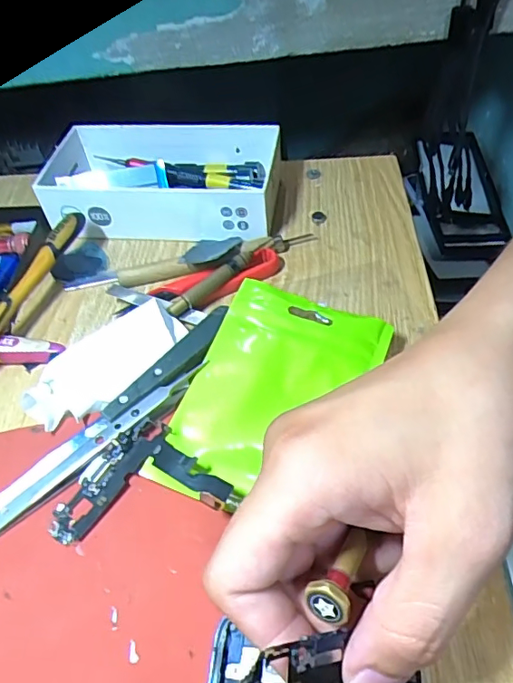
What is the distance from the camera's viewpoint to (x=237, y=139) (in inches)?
14.88

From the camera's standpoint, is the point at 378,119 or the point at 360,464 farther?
the point at 378,119

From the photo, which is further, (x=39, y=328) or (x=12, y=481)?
(x=39, y=328)

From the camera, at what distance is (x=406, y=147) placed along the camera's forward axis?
1.175m

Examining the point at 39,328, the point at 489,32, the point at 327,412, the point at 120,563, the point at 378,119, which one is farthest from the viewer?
the point at 378,119

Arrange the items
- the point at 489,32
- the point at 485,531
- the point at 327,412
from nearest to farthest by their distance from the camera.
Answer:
the point at 485,531 → the point at 327,412 → the point at 489,32

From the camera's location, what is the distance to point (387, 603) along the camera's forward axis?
6.04 inches

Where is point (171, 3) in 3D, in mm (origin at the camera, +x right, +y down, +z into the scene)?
(-73, -293, 452)

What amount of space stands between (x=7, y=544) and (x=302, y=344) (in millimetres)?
159

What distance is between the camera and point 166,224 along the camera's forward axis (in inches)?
13.82

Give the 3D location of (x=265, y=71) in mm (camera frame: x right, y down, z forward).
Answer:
(8, -263, 508)

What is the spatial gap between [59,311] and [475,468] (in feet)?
0.848

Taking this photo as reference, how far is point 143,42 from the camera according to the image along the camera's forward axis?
48.7 cm

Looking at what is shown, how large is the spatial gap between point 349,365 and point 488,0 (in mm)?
378

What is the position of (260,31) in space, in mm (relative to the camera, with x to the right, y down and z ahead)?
(4, -289, 486)

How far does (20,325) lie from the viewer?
1.038 ft

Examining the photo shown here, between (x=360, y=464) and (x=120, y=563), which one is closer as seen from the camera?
(x=360, y=464)

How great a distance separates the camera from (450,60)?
484mm

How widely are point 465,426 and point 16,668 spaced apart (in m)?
0.181

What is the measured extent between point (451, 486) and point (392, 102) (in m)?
1.073

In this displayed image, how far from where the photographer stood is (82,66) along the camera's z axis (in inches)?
19.30

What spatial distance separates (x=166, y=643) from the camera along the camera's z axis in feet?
0.633

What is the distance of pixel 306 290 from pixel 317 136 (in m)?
0.892
